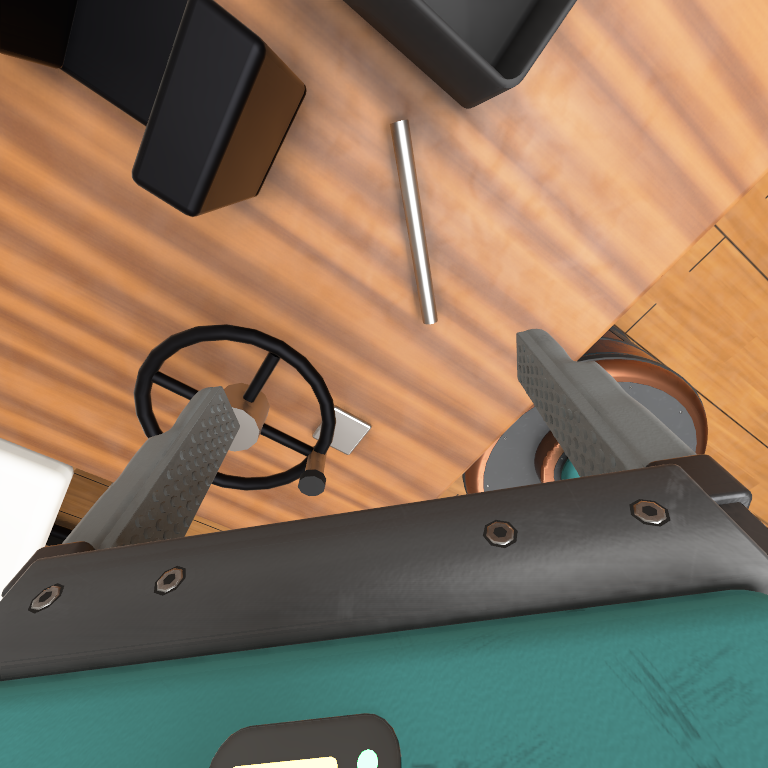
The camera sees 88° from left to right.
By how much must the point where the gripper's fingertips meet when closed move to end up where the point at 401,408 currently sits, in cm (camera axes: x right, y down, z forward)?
(2.7, 3.1, 33.1)

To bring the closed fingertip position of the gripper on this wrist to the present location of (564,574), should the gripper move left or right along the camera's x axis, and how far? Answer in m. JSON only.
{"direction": "right", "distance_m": 0.028}

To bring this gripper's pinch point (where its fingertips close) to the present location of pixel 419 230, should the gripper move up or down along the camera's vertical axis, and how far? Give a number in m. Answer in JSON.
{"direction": "up", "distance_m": 0.141}

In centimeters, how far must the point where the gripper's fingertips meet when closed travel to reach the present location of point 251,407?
19.1

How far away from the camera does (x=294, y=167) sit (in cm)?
35.4

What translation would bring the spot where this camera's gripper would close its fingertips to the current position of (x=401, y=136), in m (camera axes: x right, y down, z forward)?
(0.020, -0.205, 0.178)

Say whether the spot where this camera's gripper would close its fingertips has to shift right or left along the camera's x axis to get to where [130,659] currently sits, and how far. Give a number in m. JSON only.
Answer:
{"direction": "left", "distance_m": 0.028}

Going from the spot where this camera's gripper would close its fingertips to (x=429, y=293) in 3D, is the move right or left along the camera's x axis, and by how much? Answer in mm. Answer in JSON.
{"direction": "right", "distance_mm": 51}

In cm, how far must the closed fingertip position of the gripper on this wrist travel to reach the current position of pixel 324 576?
10.0

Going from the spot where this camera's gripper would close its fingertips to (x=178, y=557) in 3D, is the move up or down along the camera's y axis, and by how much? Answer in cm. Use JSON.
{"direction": "down", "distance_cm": 2.9}

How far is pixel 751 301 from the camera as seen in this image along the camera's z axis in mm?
1235

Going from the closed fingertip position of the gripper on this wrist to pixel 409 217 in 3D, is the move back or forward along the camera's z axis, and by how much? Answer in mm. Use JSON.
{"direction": "forward", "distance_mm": 210}

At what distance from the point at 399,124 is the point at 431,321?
0.17 meters

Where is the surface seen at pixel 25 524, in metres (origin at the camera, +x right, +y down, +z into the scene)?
(-0.525, 0.206, 0.582)

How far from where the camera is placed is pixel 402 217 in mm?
376

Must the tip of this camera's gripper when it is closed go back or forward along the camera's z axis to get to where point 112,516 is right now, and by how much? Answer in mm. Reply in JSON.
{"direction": "back", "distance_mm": 57}

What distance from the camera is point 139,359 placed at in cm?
44.3

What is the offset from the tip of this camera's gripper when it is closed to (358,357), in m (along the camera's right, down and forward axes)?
(-0.023, -0.029, 0.295)
